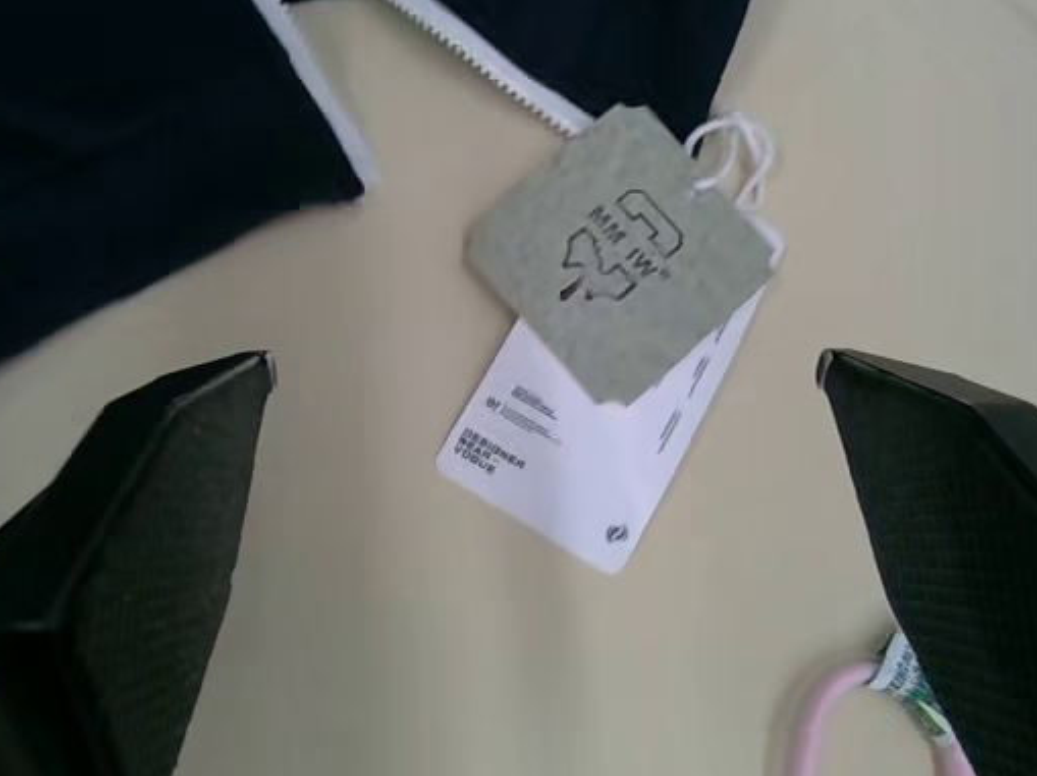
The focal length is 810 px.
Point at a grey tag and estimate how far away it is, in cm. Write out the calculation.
Location: (624, 265)
Endpoints: (543, 168), (696, 340)
Size in pixels = √((696 − 543)² + (340 − 168)²) = 230 px
True size ≈ 6.7 cm
Distance = focal length × true size / size in pixels = 810 × 6.7 / 230 = 23.6 cm
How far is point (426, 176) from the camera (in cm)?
23.9
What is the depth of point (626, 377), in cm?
22.1
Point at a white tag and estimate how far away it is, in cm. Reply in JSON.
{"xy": [573, 465], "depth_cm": 21.3}
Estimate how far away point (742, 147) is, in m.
0.244
